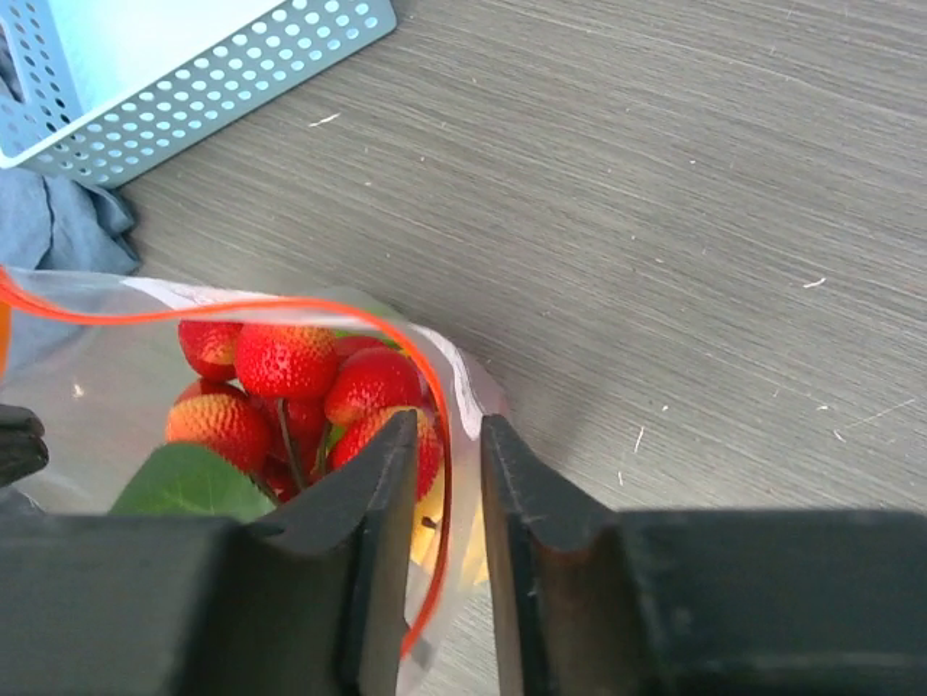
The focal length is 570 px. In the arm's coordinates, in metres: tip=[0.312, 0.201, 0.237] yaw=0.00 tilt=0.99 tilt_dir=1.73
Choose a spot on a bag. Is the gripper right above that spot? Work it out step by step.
Bag: pixel (94, 355)
Spot straight below the gripper: (534, 415)
Offset right in the picture ≈ -0.352 m
Offset up in the picture ≈ 0.046 m
Picture right, in the arm's axes = (cos(yaw), sin(yaw)) = (cos(0.00), sin(0.00)) = (1.000, 0.000)
Picture up, in the arm's axes = (-sin(yaw), cos(yaw)) = (0.000, 1.000)
Move = offset right * picture right + offset up * picture up = -0.352 * (1.000, 0.000) + 0.046 * (0.000, 1.000) = (-0.352, 0.046) m
Goal = tip + move = (0.312, 0.201) + (-0.352, 0.046) = (-0.040, 0.247) m
Distance to move = sqrt((-0.352)^2 + 0.046^2) = 0.355 m
Lined up (within 0.02 m)? 0.355 >= 0.02, so no
